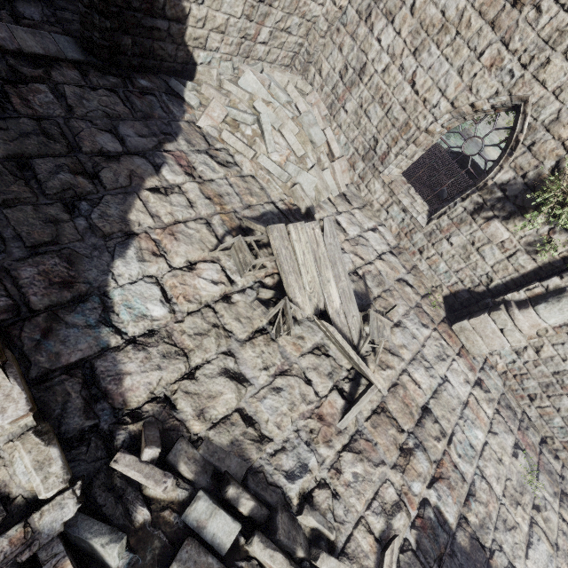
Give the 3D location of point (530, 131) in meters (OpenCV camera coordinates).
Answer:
(5.27, -3.26, 6.07)

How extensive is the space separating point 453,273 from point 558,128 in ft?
12.5

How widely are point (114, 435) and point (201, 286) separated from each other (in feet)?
7.98

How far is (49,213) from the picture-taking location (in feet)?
14.0

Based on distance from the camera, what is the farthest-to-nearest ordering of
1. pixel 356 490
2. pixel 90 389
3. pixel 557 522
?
1. pixel 557 522
2. pixel 356 490
3. pixel 90 389

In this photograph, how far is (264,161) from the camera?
7.00 metres

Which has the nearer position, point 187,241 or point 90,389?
point 90,389

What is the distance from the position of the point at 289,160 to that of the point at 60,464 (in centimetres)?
713

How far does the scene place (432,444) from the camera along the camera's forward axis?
580 centimetres

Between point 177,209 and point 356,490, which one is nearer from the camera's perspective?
point 356,490

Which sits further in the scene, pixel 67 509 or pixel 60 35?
pixel 60 35

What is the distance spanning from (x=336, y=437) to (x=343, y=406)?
56 centimetres

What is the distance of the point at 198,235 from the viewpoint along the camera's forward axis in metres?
5.44

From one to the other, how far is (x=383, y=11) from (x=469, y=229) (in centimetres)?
594

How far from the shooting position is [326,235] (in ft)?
18.8

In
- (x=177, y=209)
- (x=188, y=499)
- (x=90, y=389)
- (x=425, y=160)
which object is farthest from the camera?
(x=425, y=160)

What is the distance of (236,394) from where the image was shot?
4.41m

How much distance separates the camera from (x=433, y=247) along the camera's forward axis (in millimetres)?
8305

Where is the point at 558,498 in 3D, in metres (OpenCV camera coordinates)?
(6.80, 5.31, 7.03)

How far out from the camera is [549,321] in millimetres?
6613

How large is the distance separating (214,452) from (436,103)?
8862 mm

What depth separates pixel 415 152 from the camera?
25.8ft

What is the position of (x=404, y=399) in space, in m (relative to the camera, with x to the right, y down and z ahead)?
(2.54, 2.44, 5.99)
